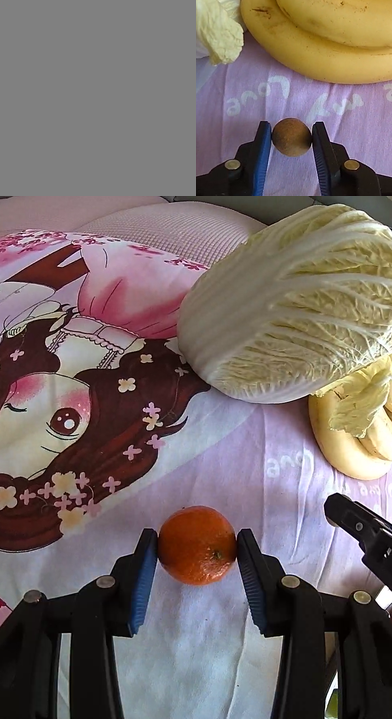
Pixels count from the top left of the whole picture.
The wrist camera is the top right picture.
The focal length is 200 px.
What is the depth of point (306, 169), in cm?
13.3
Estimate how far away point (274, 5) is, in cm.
12.7
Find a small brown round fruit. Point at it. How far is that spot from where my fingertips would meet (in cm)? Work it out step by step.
Where the fingertips would meet: at (290, 129), depth ~ 12.9 cm
Small brown round fruit: at (291, 141), depth ~ 11.5 cm
Forward = object depth - fingertip depth = 11.5 - 12.9 = -1.4 cm
Right of the fingertips ~ 0.0 cm
Down from the fingertips ~ 0.3 cm
Total distance = sqrt(forward**2 + right**2 + down**2) = sqrt((-1.4)**2 + 0.0**2 + 0.3**2) = 1.4 cm
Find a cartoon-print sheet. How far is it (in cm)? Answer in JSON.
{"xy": [383, 105], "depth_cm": 13.8}
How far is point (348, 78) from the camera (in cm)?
14.0
